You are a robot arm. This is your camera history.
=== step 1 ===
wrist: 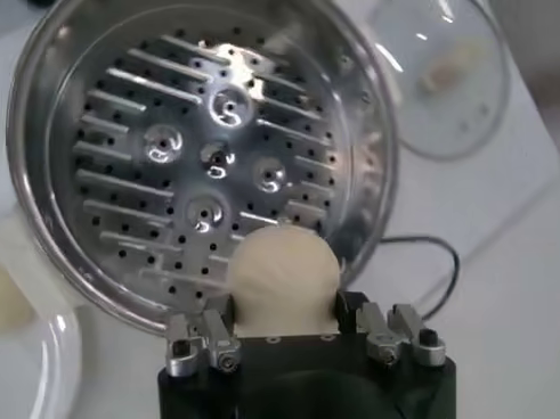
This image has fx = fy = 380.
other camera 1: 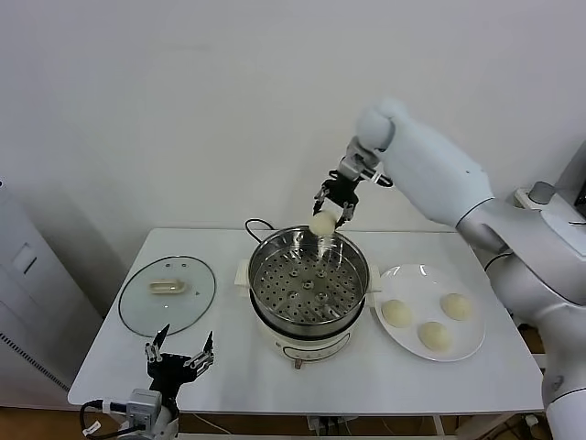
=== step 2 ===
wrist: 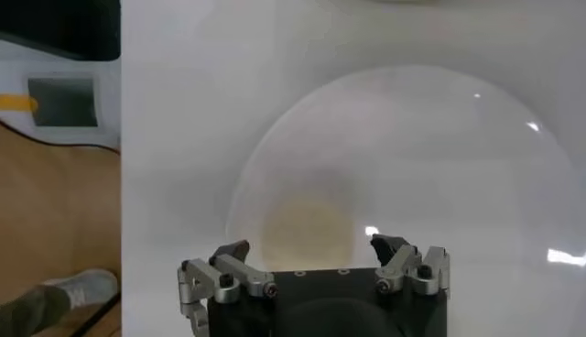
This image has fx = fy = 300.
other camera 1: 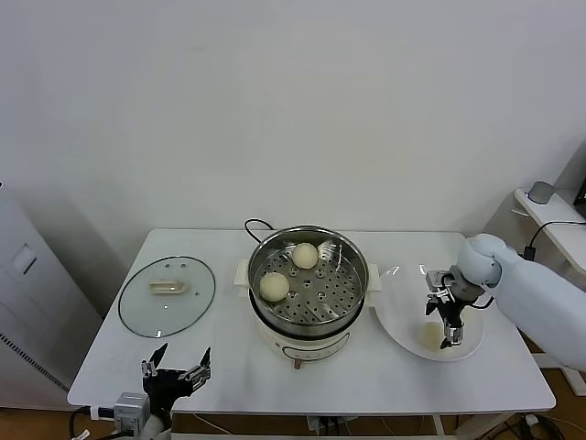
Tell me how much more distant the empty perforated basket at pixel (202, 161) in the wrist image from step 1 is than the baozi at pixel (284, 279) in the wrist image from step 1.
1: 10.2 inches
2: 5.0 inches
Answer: 2
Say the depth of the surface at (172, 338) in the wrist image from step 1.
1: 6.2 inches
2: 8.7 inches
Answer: 1
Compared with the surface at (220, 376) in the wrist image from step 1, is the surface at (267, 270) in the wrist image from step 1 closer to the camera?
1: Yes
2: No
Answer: 2
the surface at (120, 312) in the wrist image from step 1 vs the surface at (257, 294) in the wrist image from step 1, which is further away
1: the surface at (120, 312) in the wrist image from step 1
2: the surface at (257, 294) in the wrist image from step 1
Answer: 1
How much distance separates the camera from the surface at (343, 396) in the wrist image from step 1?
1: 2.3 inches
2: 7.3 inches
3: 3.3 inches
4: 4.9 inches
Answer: 4
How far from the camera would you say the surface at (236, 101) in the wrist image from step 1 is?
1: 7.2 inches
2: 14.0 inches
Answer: 2
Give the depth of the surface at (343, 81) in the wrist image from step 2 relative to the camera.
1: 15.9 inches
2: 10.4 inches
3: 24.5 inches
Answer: 2
